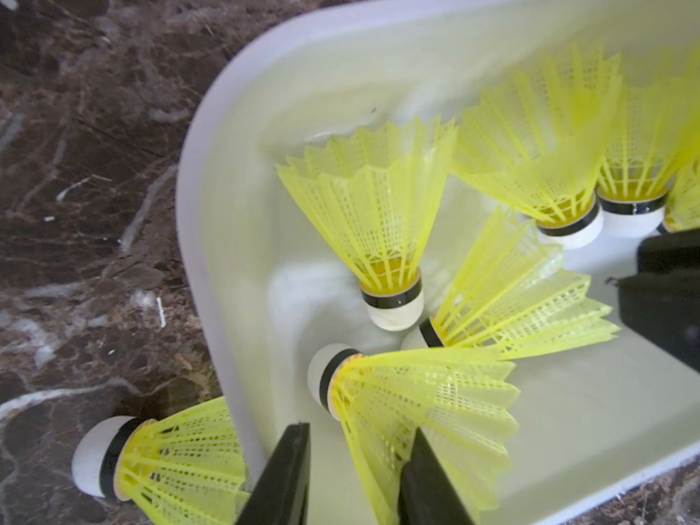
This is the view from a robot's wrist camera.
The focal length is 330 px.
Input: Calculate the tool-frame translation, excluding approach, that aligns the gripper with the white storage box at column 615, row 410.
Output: right by 11.5 cm, down by 3.4 cm
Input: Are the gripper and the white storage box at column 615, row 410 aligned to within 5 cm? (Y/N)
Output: N
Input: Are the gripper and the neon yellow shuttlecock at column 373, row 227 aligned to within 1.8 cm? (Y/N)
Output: N
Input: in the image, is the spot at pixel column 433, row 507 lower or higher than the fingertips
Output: lower
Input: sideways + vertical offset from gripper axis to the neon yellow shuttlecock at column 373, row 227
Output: right by 0.8 cm, up by 4.4 cm
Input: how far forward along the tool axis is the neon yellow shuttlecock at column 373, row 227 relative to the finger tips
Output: 4.2 cm
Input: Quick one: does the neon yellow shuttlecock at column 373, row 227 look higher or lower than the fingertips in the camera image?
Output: higher
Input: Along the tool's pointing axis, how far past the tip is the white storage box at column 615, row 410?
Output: 3.6 cm
